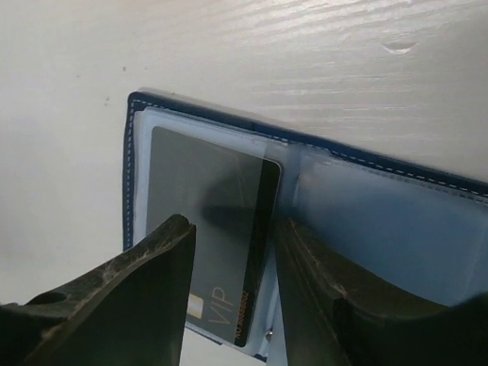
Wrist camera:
Prompt: To tow the card holder at (454, 235) toward the nearer side edge of the picture, do you pull it left? Format: JSON
Response: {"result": "no"}

Prompt: Stitching this image onto the left end of a panorama, would the card holder at (454, 235) sit nearer the stitch line than the far edge? Format: JSON
Response: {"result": "yes"}

